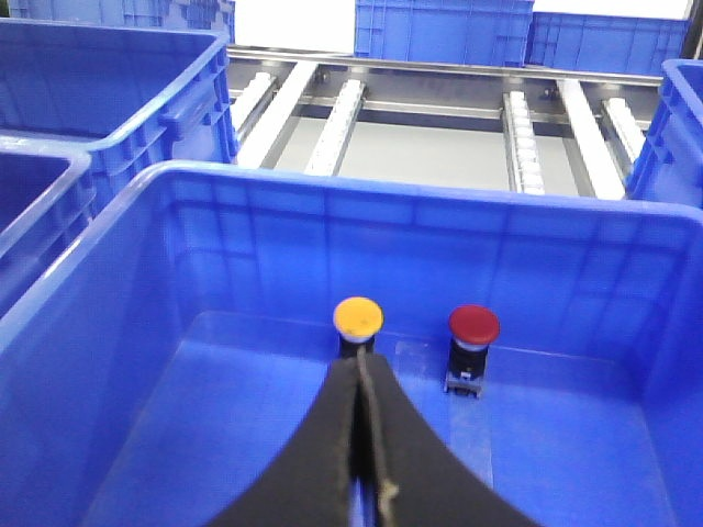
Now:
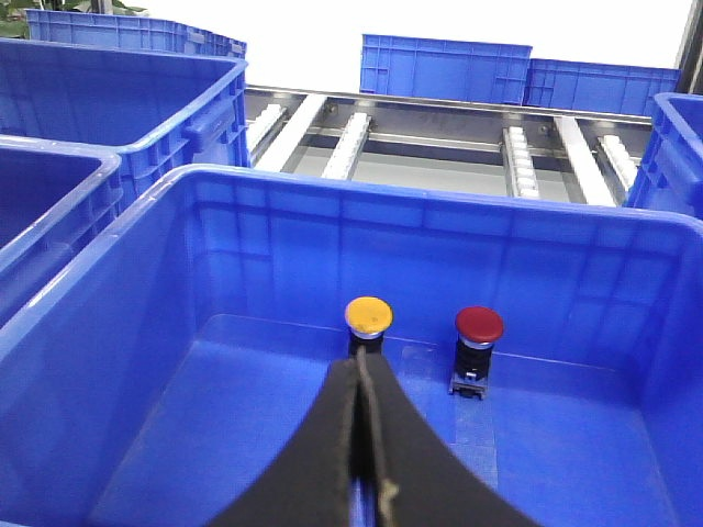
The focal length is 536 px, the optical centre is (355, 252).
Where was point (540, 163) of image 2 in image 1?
[542, 129]
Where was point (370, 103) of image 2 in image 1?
[364, 69]
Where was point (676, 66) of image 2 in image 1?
[685, 16]
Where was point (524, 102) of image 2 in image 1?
[526, 59]
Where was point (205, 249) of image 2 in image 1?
[187, 248]
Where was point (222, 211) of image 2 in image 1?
[202, 209]
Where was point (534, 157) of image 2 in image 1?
[535, 123]
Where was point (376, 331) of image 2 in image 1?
[366, 334]
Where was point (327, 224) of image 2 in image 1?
[313, 222]
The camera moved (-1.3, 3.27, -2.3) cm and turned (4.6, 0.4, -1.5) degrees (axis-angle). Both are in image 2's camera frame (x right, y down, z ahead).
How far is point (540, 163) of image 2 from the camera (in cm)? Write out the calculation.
Same point in image 1: (542, 129)
Lens distortion: small
With the camera's turn undone = (542, 129) rotated by (-4.6, -0.4, 1.5) degrees = (538, 179)
Parallax in y = 179 − 163 = 16 px
Pixels from centre = 179 − 252 = -73 px
Depth = (focal length × move down − pixels from centre × move ahead) / parallax = (536 × 3.27 − (-73) × (-2.3)) / 16 = (1752.72 − 167.9) / 16 = 1584.82 / 16 = 99.1 cm
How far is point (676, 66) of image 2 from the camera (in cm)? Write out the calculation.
Same point in image 1: (685, 16)
Lens distortion: small
With the camera's turn undone = (685, 16) rotated by (-4.6, -0.4, 1.5) degrees = (675, 75)
Parallax in y = 75 − 66 = 9 px, too small to triangulate
Estimated depth ≈ 134.3 cm
